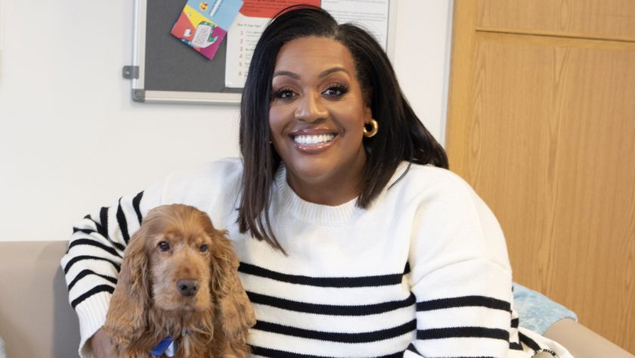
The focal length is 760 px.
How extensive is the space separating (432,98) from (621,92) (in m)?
0.87

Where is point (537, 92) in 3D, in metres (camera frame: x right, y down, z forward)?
(0.93, -0.36, 3.19)

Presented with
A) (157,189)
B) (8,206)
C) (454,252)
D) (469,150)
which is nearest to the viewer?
(454,252)

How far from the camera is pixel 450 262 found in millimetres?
1528

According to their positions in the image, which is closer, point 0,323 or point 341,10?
point 0,323

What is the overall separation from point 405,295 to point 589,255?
2.00 metres

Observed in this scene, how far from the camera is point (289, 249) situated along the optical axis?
5.55ft

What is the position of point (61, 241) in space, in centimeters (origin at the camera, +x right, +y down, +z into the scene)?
(-68, 17, 202)

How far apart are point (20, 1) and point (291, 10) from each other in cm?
126

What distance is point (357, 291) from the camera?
5.28 ft

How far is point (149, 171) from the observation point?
2.79 metres

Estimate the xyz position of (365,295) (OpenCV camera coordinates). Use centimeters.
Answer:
(10, 25, 161)

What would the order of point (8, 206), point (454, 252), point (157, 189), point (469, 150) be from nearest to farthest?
point (454, 252) < point (157, 189) < point (8, 206) < point (469, 150)

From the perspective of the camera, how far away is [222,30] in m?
2.76

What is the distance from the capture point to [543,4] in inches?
123

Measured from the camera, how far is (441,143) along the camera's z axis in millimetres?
3125

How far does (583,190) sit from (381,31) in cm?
115

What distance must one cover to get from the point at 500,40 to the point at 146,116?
1.47 m

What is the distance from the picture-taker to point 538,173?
3230mm

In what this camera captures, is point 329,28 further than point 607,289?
No

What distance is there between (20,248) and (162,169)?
893mm

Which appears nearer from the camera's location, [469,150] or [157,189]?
[157,189]

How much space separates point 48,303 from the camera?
6.25 ft
